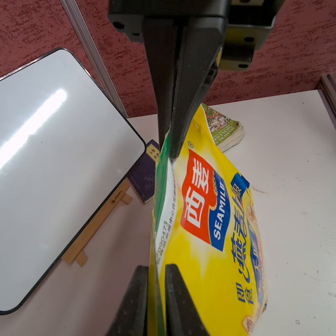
jaw tip to the dark purple book near (143, 174) distance: 16.4in
jaw tip to the yellow pouch near (209, 233) distance: 2.7in
